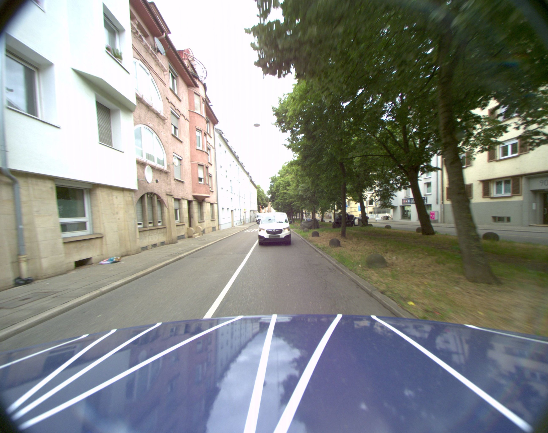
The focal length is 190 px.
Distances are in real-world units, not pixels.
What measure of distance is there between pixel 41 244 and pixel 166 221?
6919 mm

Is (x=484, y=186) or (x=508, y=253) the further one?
(x=484, y=186)

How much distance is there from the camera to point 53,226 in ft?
18.4

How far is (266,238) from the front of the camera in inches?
387

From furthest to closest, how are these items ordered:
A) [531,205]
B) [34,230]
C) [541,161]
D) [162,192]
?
[531,205] > [541,161] > [162,192] > [34,230]

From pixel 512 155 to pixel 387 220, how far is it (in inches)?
680

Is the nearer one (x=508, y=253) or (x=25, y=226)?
(x=25, y=226)

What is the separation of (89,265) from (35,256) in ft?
5.74

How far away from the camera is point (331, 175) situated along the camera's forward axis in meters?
8.19

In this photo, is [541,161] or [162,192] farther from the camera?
[541,161]

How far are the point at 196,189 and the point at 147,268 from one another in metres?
11.5

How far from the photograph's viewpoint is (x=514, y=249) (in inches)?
265

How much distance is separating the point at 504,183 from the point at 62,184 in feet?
88.8

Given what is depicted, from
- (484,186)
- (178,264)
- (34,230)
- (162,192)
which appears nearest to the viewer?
(34,230)

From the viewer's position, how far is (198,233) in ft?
56.9

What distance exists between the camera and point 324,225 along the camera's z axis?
81.6 ft

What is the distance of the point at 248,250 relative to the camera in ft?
31.4

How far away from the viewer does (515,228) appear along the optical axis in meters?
14.3

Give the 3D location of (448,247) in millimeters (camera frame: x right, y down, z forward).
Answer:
(6557, 1110, 7289)

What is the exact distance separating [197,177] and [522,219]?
25.7 metres

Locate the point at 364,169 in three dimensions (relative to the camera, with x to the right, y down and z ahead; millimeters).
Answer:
(6262, -3480, 13523)

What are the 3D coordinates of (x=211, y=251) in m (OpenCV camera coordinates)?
(-3.47, 1.77, 10.48)

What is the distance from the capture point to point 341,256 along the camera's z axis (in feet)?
22.6
